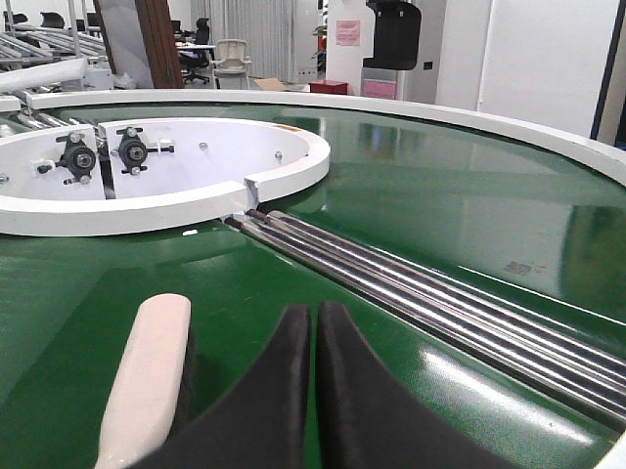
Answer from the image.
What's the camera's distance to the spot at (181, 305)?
349 mm.
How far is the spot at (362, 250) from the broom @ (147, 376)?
338 mm.
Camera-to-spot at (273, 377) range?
83 mm.
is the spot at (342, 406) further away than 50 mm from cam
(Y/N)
Y.
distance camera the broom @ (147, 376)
275 mm.
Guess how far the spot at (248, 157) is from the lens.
1097 mm.
